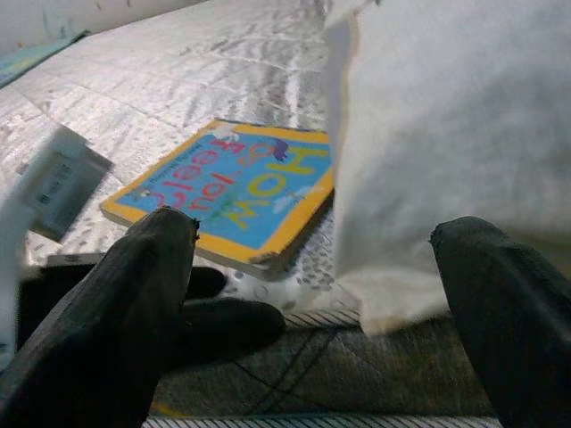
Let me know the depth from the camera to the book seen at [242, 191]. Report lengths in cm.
29.7
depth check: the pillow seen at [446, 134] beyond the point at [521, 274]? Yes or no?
Yes
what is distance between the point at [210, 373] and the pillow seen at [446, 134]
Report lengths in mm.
175
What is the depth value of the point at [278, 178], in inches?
11.8
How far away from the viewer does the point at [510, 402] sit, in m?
0.071
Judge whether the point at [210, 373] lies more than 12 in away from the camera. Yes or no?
No
